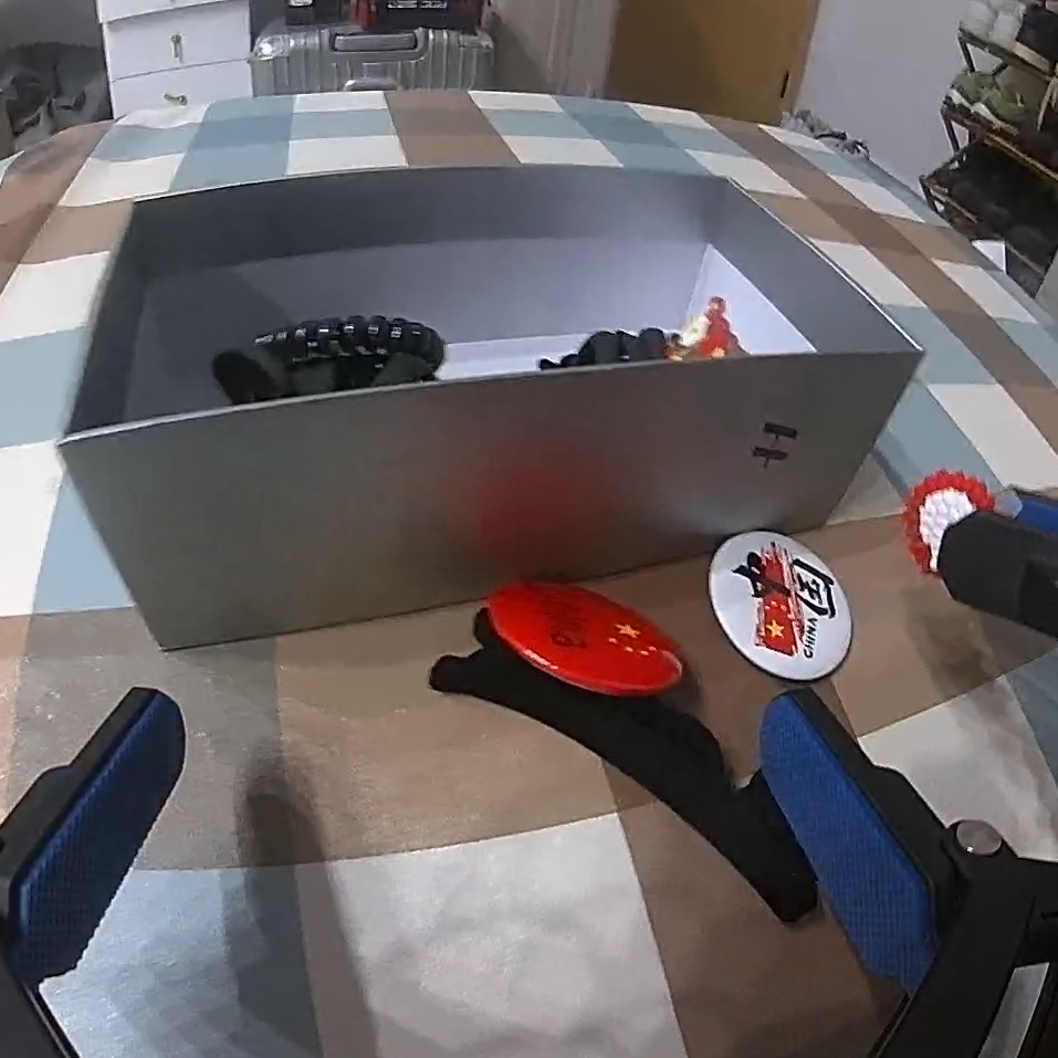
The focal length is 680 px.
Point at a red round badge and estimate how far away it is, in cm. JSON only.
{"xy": [571, 635], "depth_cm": 13.0}
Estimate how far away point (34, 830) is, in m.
0.06
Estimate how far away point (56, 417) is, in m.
0.19
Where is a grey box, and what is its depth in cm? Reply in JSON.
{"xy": [294, 514], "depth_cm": 11.8}
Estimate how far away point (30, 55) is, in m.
1.21
